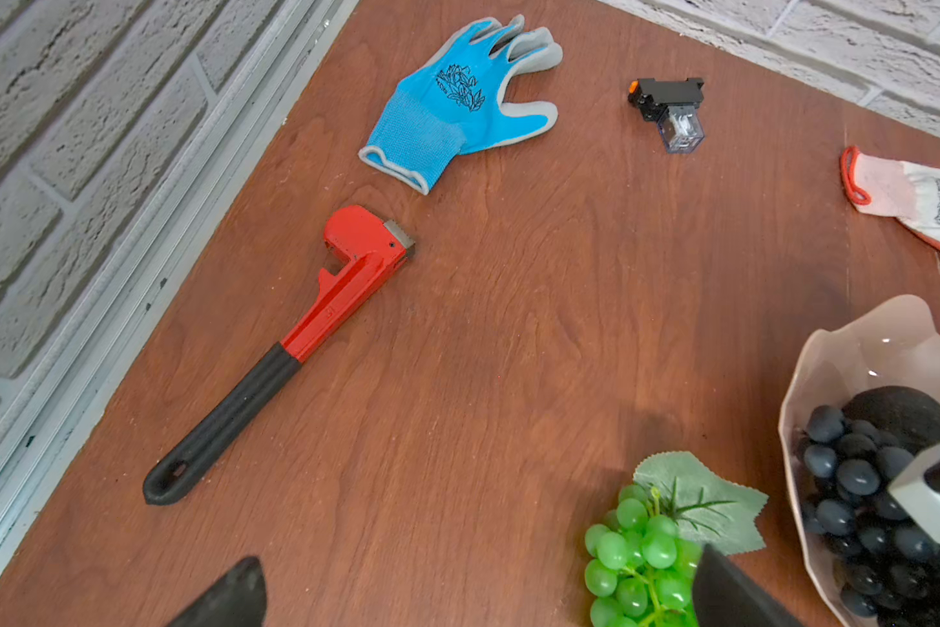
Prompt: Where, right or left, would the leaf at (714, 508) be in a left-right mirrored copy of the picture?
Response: Left

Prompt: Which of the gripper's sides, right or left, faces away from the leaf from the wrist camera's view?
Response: Left

